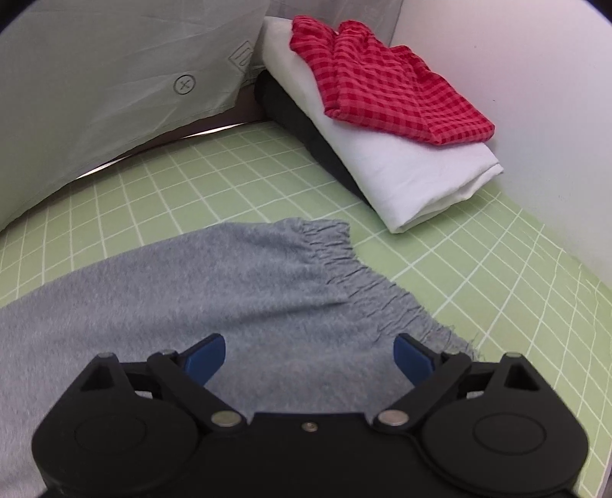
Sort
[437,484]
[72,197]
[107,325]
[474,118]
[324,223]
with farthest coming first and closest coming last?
[474,118] → [72,197] → [324,223] → [107,325] → [437,484]

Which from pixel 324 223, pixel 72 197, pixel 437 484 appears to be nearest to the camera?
pixel 437 484

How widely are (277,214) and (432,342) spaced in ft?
0.584

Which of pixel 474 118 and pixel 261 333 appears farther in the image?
pixel 474 118

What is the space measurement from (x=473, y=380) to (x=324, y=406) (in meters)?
0.089

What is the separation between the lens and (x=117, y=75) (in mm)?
201

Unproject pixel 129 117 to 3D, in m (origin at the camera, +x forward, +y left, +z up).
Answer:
(0.249, 0.213, 0.175)

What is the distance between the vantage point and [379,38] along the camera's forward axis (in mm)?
372

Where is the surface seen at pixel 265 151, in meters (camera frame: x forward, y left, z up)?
(0.354, 0.061, 0.152)

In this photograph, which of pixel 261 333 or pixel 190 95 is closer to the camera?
pixel 261 333

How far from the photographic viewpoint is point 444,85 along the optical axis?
0.310 m

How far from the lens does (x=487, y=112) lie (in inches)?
12.79

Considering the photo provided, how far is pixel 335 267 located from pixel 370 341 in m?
0.058

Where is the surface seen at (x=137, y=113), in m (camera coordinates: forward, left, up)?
(0.253, 0.205, 0.181)

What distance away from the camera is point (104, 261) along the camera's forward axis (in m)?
0.186

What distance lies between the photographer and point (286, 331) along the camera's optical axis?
167 millimetres

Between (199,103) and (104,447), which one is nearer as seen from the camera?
(104,447)

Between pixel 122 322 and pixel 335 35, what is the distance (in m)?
0.387

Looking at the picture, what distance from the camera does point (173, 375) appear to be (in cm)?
7.0

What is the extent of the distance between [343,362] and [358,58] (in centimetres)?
29.7

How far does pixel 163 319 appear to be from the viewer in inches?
6.44

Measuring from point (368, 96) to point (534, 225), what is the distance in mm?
320

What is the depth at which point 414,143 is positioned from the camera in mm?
259
